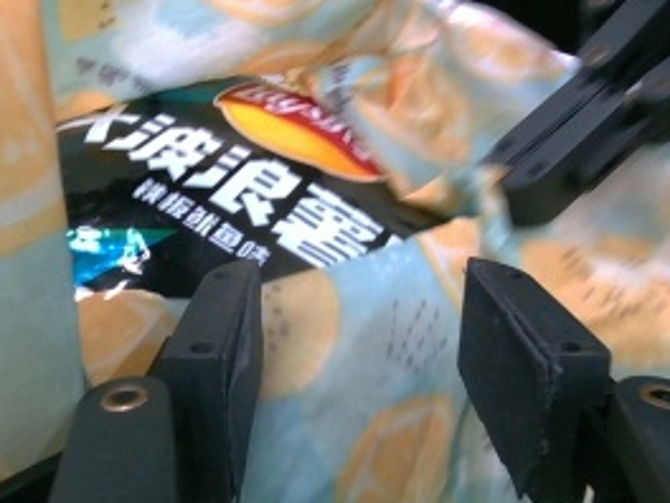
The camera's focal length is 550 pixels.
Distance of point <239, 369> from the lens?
Approximately 7 centimeters
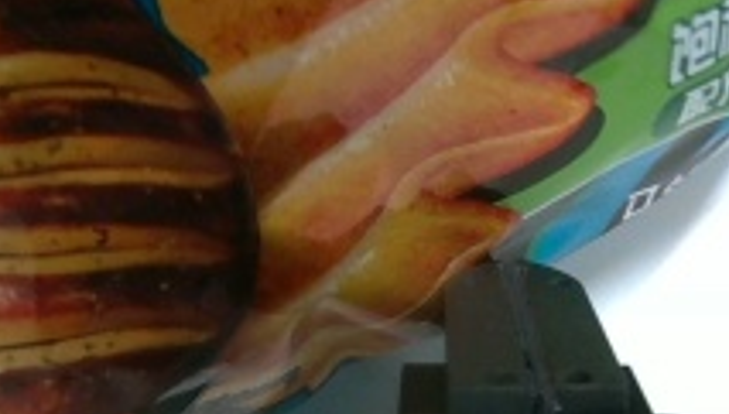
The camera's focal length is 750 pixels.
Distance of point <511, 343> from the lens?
Approximately 8 centimeters
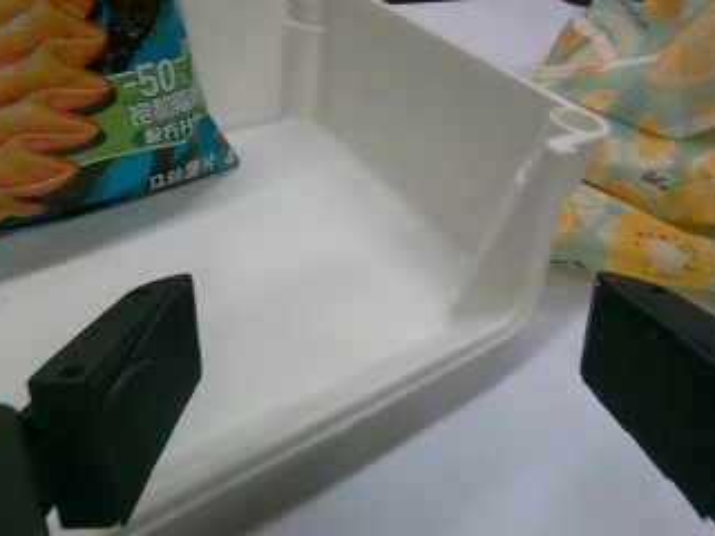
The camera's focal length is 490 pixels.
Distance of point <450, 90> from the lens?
Approximately 20 centimeters
